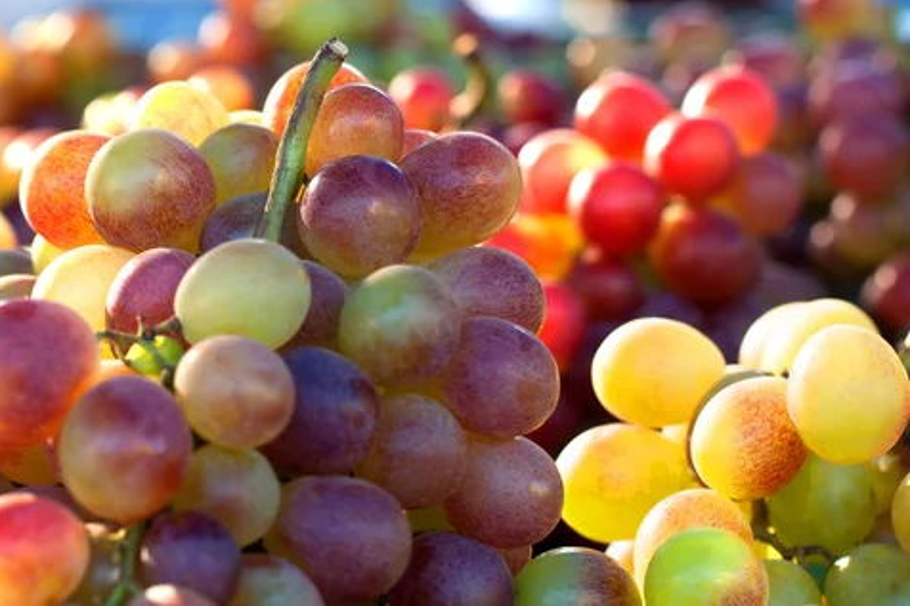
Depth-wise, pixel (710, 308) or the green grape located at (243, 293): which comes first? The green grape located at (243, 293)
What distance is pixel (475, 203) from the camera at? Roughly 13.4 inches
From the green grape located at (243, 293), how far is the grape stem located at (299, 138)? Roughly 1.5 inches
What depth does the camera see the yellow grape located at (618, 478) at? Roughly 14.4 inches
